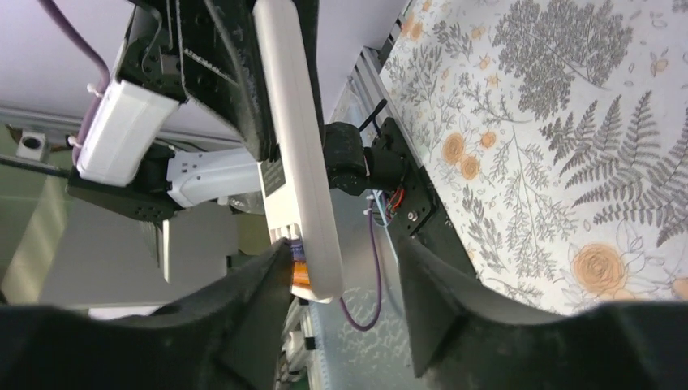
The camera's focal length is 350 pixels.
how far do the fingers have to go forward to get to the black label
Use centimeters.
3.1

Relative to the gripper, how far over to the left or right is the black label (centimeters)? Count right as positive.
-3.4

